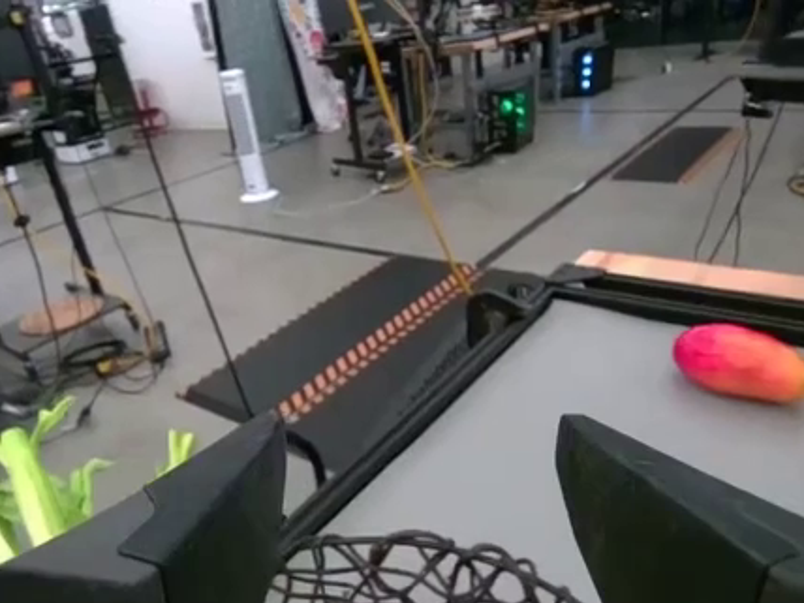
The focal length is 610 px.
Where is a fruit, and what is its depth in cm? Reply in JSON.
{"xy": [733, 359], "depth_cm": 53.3}
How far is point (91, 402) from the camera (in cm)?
238.4
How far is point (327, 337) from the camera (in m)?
2.538
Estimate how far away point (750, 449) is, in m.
0.494
